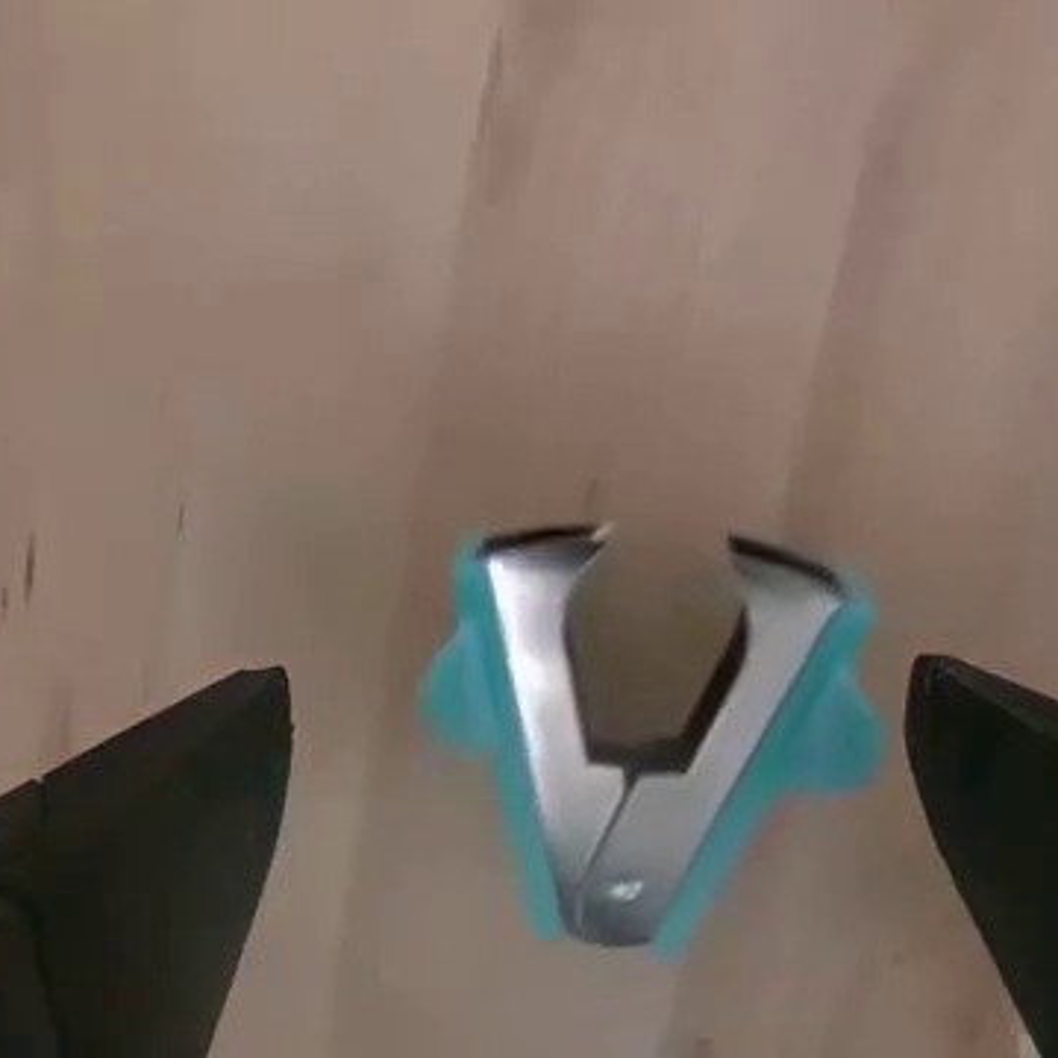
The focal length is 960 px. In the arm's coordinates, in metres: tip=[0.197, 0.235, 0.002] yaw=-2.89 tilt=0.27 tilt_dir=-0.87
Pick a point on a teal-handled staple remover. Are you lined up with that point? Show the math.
Teal-handled staple remover: at (621, 871)
Going straight down, the gripper lands at: (612, 670)
Gap right in the picture ≈ 0.002 m
Gap up in the picture ≈ -0.021 m
Picture right, in the arm's axes = (cos(yaw), sin(yaw)) = (cos(-2.89), sin(-2.89)) = (-0.969, -0.249)
Picture up, in the arm's axes = (-sin(yaw), cos(yaw)) = (0.249, -0.969)
Move = gap right × picture right + gap up × picture up = 0.002 × (-0.969, -0.249) + (-0.021) × (0.249, -0.969) = (-0.007, 0.020) m
Target = tip + move = (0.197, 0.235) + (-0.007, 0.020) = (0.190, 0.255) m
Distance to move = √((-0.007)² + 0.020²) = 0.021 m
Lined up (within 0.02 m)? 0.021 ≥ 0.02, so no
